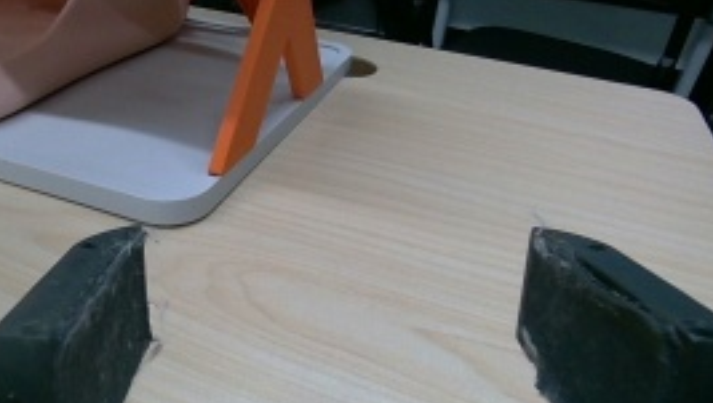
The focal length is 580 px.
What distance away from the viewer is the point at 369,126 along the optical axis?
1.179 ft

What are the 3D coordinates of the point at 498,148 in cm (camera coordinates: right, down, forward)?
(8.2, -3.1, 35.6)

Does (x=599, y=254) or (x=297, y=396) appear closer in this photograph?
(x=599, y=254)

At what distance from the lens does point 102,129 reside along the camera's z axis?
0.289 m

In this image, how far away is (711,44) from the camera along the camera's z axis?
1.799 m

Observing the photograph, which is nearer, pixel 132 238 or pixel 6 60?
pixel 132 238

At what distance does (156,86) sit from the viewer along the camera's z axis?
346 mm

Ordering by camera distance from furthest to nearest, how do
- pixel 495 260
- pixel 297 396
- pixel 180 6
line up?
pixel 180 6 > pixel 495 260 > pixel 297 396

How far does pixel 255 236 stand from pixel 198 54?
209 millimetres

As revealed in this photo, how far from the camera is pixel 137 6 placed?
379 mm

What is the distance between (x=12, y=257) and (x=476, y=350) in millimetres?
180

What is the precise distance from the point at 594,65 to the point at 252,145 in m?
1.114

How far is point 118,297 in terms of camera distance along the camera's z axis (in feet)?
0.257

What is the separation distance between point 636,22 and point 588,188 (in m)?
1.629

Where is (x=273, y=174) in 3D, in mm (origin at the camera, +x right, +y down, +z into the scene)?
(-43, -13, 294)

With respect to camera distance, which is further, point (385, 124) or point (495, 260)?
point (385, 124)

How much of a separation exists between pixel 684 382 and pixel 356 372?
13.4 cm

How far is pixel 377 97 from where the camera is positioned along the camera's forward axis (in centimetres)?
40.3

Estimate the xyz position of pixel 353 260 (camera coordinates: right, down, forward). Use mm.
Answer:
(-2, 25, 243)

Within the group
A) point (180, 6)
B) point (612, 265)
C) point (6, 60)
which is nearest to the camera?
point (612, 265)

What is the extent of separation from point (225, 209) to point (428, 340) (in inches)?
4.33

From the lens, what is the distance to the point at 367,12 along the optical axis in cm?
243.2

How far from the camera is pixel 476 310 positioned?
0.227 metres
